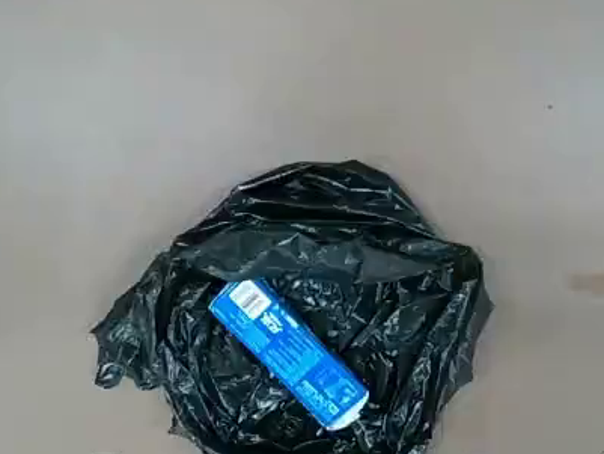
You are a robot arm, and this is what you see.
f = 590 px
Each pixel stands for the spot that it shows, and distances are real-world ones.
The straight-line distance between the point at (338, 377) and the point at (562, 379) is 26.2 centimetres.
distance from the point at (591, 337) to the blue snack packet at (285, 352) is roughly 34.0 centimetres
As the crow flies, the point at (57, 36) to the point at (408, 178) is 37.8 centimetres.
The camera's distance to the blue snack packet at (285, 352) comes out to 56.9 centimetres.
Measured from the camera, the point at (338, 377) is 57.5 centimetres away.
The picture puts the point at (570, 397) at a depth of 63.1 centimetres.
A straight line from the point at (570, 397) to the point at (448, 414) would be 13.9 centimetres long.
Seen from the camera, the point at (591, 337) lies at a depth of 62.2 centimetres.
